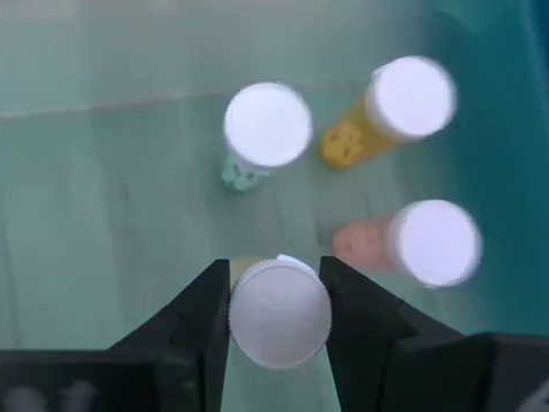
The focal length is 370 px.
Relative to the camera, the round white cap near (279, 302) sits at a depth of 83 millimetres.
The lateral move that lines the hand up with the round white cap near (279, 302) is 2 millimetres to the right.
